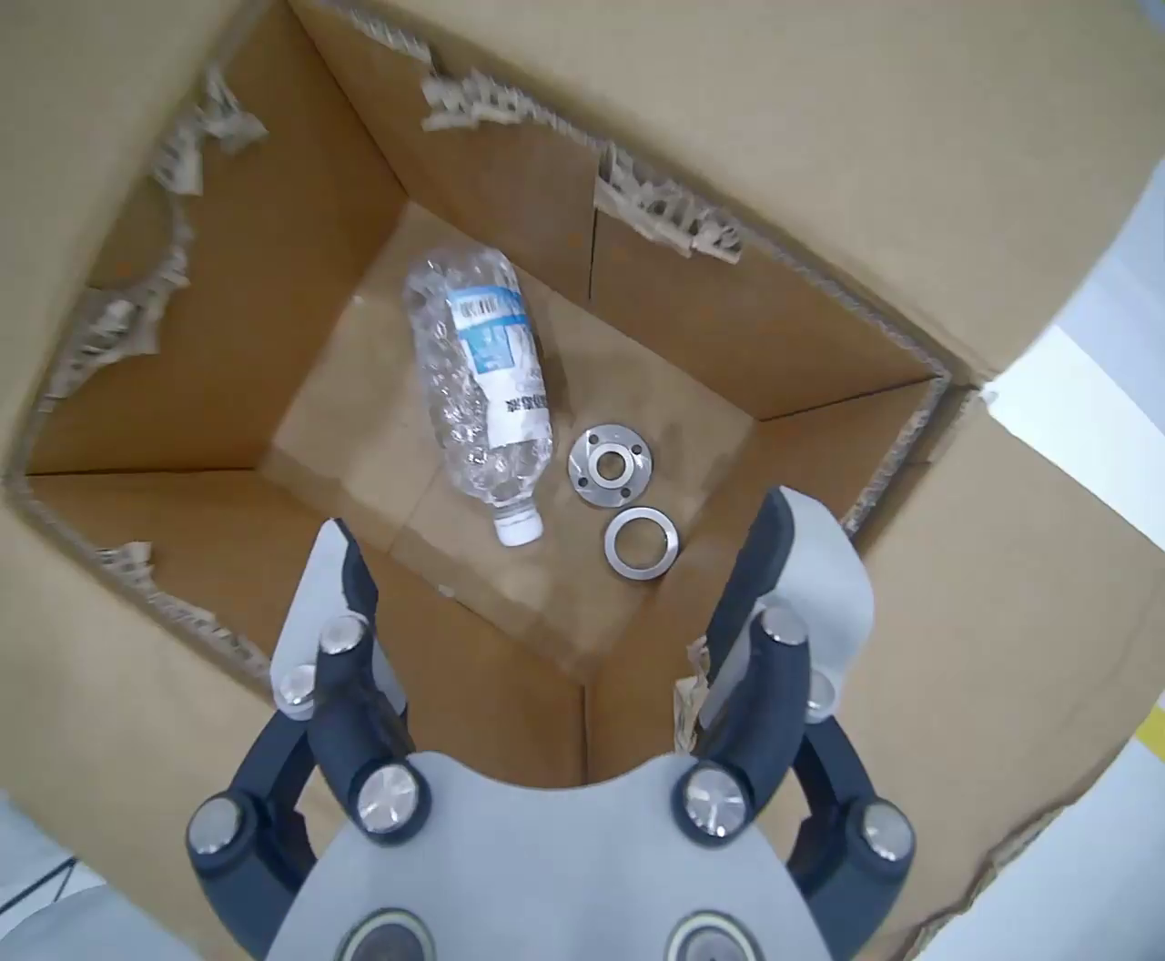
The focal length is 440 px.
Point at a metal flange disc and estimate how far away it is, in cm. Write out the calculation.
Pixel: (609, 468)
Opposite edges: (568, 466), (653, 466)
Size in the image = 653 - 568 = 85 px
Real size ≈ 5.8 cm
Distance = focal length · real size / size in the image = 440 · 5.8 / 85 = 30.0 cm
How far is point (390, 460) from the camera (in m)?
0.318
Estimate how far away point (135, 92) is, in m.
0.136
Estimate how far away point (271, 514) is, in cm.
28.4
